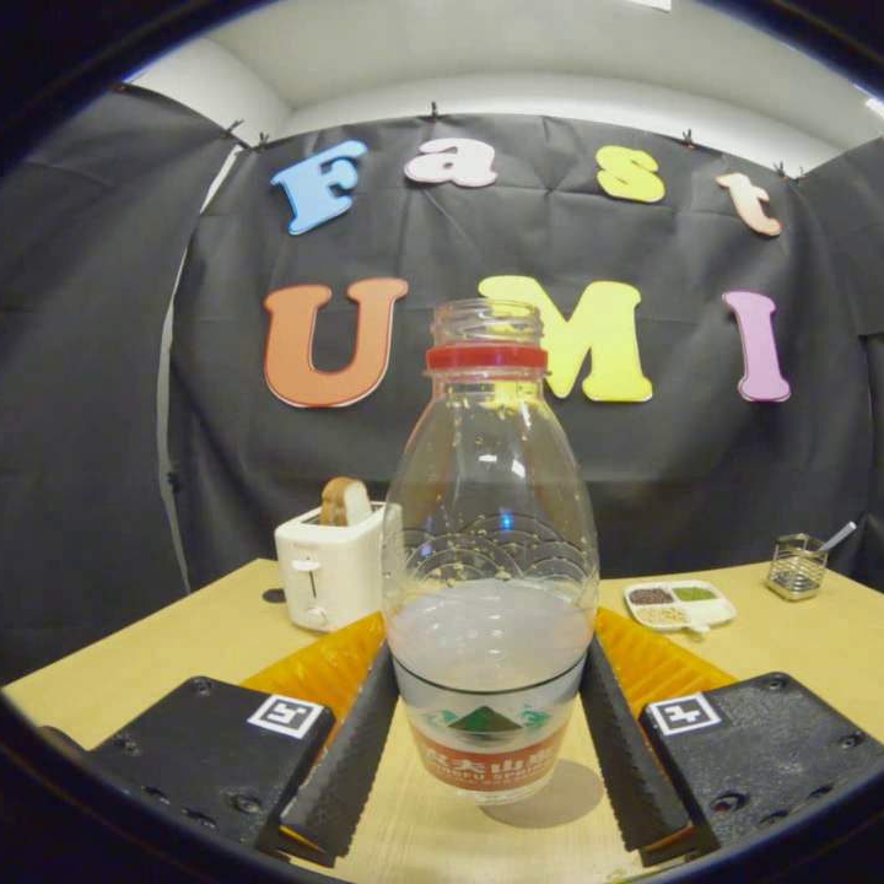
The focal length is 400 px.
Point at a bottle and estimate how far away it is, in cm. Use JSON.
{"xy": [489, 526], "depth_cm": 9.2}
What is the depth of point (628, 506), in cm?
70.6
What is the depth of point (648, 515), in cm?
71.0
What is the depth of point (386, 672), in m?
0.101
